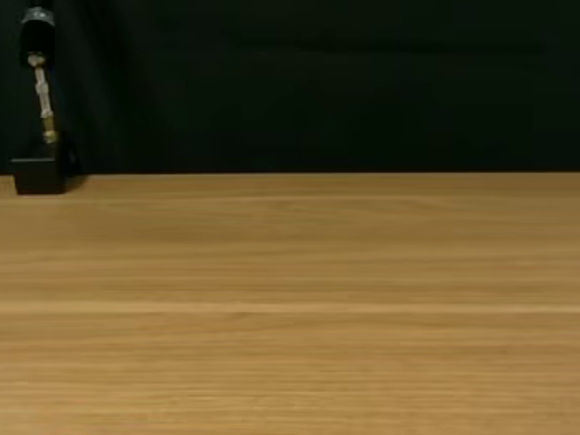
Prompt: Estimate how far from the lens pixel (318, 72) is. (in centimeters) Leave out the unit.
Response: 68.6

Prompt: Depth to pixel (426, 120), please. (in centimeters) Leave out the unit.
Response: 70.4

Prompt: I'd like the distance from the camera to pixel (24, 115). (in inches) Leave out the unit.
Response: 27.6

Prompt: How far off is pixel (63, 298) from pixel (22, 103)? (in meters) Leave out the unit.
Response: 0.355

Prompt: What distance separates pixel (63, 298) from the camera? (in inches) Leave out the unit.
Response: 16.7

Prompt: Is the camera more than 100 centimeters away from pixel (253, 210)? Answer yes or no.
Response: no

